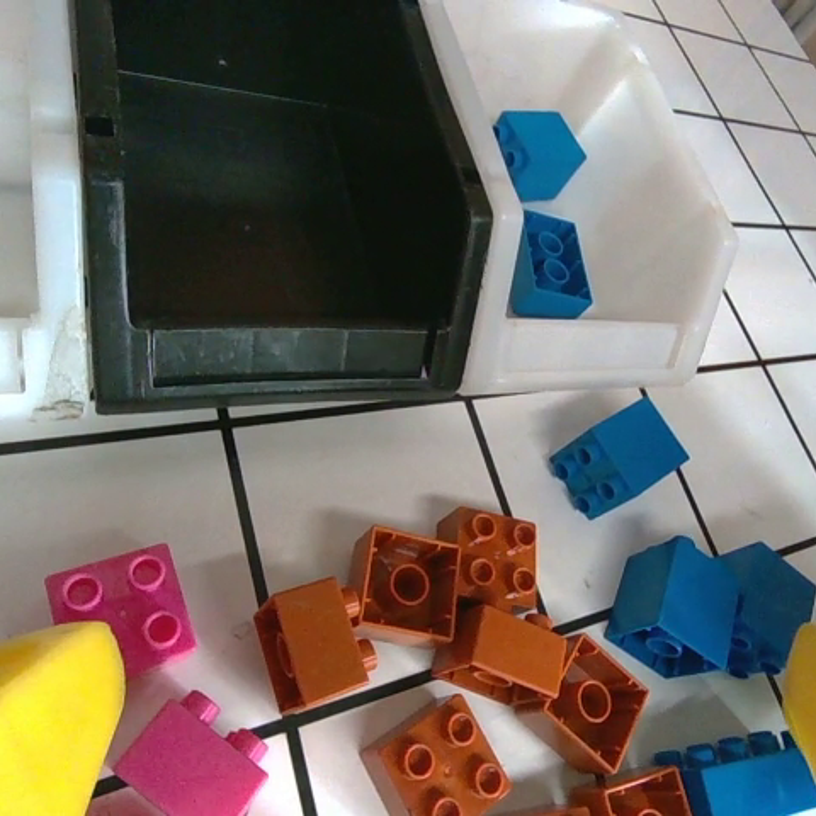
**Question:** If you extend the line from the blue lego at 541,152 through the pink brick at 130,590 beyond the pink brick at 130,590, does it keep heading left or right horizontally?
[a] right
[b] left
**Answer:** b

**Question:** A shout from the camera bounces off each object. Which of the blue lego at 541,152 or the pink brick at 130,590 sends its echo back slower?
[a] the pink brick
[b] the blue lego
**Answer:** b

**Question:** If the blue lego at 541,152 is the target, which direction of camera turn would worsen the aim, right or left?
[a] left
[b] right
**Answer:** a

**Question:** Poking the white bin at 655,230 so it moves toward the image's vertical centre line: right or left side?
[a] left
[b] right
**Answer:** b

